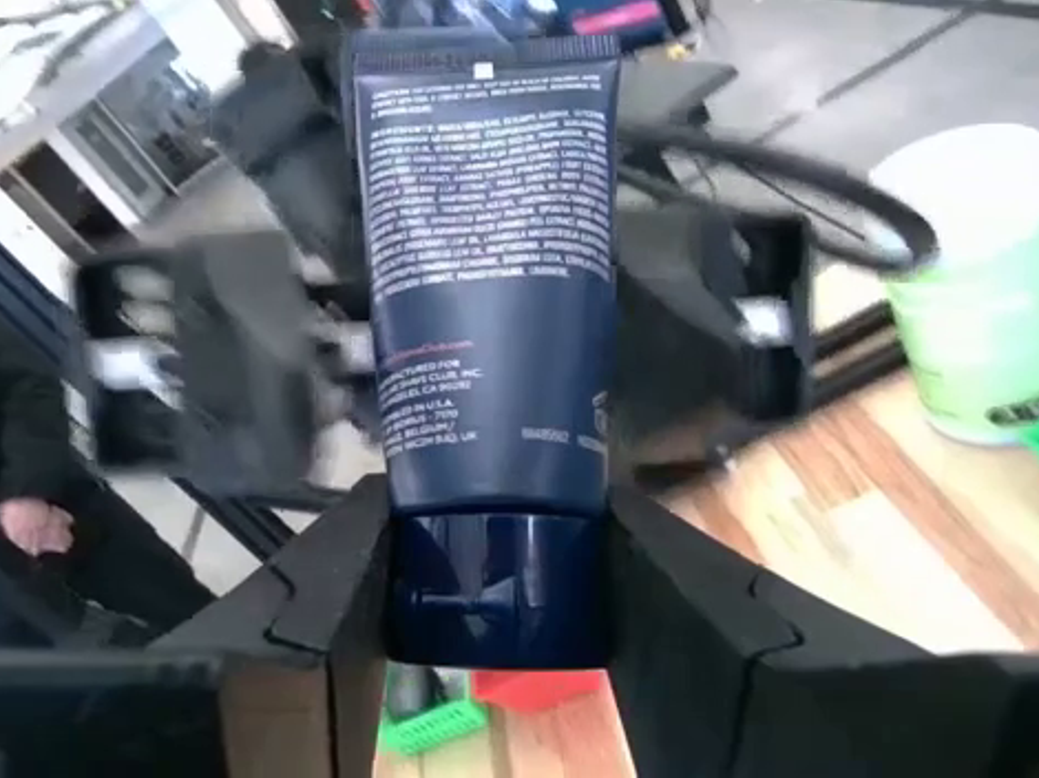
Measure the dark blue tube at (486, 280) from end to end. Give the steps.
Real span ≈ 8.6 cm
Edges: (486, 47), (486, 666)
Span in the image = 666 - 47 = 619 px
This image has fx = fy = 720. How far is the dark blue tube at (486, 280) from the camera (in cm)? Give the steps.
Distance from the camera = focal length * real span / span in the image = 720 * 8.6 / 619 = 10.0 cm
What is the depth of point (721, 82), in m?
0.981
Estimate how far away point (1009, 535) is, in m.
0.490
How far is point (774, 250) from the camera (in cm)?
18.4
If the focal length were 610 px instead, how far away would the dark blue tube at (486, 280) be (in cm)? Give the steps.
Distance from the camera = focal length * real span / span in the image = 610 * 8.6 / 619 = 8.5 cm
